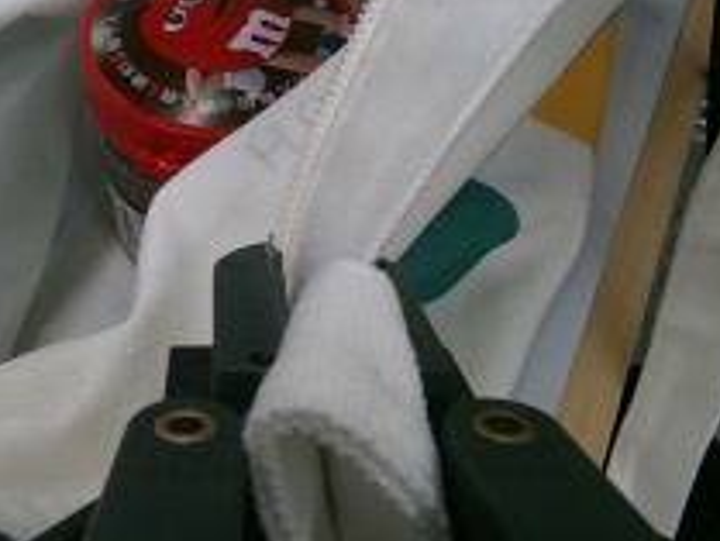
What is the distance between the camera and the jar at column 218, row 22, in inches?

7 in from the camera.

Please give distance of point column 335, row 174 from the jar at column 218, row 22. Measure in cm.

Estimated: 9 cm.

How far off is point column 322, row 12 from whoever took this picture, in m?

The depth is 0.18 m.

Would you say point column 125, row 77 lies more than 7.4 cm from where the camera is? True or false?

true

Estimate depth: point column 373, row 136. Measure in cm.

Somewhere near 10 cm.

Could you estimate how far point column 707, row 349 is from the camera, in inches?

8 in or so.

